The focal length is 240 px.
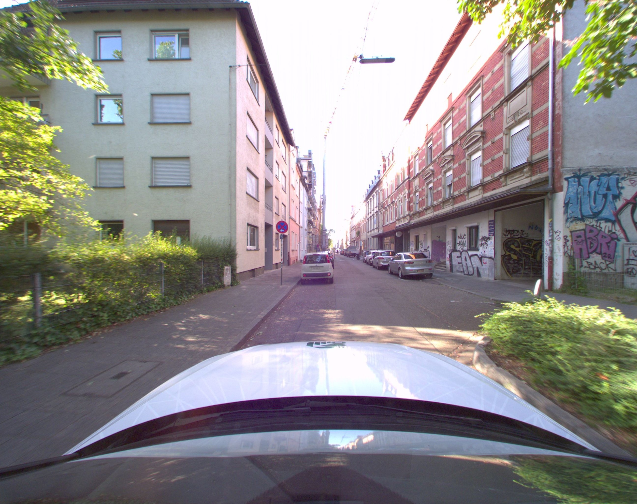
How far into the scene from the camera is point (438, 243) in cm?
1844

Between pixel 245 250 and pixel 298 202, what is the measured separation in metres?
20.3

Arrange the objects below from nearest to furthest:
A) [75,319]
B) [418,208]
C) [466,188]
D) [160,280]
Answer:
[75,319], [160,280], [466,188], [418,208]

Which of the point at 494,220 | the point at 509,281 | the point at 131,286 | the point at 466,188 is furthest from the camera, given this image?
the point at 466,188

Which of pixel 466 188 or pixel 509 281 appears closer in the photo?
pixel 509 281

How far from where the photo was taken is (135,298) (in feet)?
17.3

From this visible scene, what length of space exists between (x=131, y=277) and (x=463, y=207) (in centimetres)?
1336

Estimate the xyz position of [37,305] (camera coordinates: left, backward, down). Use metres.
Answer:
(4.27, -3.57, 0.81)

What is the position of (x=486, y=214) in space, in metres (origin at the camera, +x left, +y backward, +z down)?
(-8.22, -11.96, -1.79)

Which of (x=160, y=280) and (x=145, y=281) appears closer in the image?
(x=145, y=281)

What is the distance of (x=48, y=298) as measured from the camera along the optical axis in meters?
3.64

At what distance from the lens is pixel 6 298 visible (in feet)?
10.3

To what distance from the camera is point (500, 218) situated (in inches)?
445

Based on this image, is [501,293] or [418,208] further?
[418,208]

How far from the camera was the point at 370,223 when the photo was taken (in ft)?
153

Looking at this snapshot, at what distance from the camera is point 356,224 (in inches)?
2792

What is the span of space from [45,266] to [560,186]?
13403 mm

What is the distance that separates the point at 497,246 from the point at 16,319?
14824mm

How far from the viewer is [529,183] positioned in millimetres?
9183

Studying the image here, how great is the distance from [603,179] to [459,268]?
738cm

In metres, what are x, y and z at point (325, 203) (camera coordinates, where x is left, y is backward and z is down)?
(-0.36, -43.60, -8.51)

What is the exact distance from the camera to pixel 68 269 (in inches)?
151

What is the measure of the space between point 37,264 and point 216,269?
540 centimetres
